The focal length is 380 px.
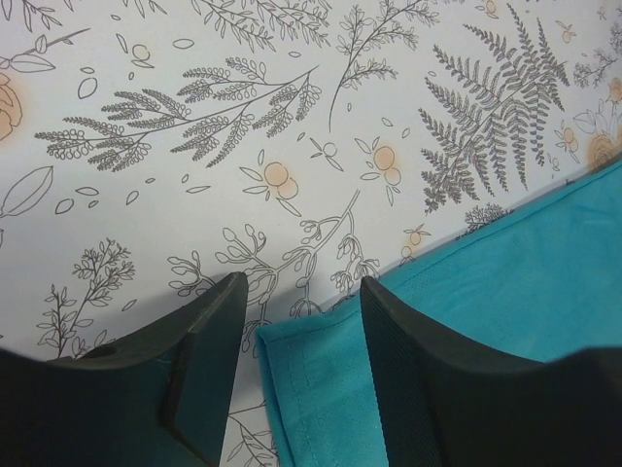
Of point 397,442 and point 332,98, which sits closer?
point 397,442

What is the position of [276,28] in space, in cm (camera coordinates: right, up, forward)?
(-1.2, 8.9, 16.3)

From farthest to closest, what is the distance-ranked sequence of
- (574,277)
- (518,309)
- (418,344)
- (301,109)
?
(574,277), (518,309), (301,109), (418,344)

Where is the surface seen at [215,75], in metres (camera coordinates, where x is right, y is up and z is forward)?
(-0.035, 0.064, 0.151)

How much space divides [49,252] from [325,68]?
0.134 m

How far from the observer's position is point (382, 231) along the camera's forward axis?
0.185 metres

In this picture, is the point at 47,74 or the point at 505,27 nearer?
the point at 47,74

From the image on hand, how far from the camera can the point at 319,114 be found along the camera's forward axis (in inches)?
6.73

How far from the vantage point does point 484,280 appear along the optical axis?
208 mm

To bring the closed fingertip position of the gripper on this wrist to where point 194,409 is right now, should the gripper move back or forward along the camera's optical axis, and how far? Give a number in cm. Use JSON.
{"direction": "back", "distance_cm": 6.5}

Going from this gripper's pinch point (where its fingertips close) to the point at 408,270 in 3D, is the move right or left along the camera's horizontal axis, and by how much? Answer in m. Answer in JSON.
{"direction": "right", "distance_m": 0.053}

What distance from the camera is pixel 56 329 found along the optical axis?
0.127m

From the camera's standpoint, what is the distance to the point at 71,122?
0.426 feet

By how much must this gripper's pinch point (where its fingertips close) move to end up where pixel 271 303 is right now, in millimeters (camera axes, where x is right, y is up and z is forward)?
(-12, -10, 10)

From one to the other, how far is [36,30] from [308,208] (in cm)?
11.5

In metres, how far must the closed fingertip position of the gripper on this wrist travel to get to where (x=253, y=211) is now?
0.035

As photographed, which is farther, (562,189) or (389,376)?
(562,189)

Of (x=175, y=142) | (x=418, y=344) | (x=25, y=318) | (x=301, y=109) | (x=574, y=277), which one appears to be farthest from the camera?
(x=574, y=277)

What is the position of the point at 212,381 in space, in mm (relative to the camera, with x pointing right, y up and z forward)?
(-24, -38, 99)

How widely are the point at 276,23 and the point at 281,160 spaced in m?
0.059

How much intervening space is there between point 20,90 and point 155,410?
12.0 cm

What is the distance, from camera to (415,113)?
0.639 ft

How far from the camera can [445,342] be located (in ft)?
0.266

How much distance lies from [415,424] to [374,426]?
0.119 m

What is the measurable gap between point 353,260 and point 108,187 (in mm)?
106

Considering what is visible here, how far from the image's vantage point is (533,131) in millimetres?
235

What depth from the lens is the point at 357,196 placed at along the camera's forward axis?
0.179 metres
